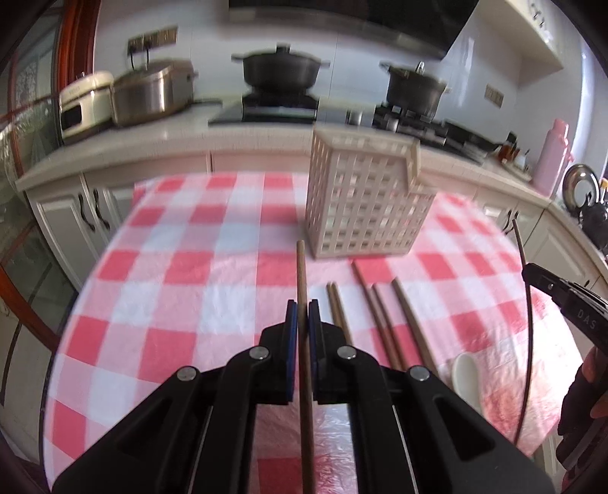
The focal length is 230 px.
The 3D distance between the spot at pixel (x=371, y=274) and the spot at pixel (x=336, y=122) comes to 46 cm.
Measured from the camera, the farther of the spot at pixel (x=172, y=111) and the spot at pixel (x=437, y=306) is the spot at pixel (x=172, y=111).
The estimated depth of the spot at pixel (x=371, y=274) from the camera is 28 cm.
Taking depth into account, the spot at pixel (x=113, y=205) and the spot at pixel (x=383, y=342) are 67 cm apart.
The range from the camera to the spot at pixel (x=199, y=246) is 29 cm.
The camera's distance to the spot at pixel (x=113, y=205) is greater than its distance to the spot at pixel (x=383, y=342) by 25 cm.
